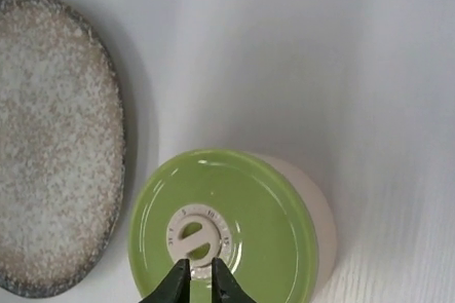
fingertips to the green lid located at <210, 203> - 76 mm
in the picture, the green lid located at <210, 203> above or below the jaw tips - above
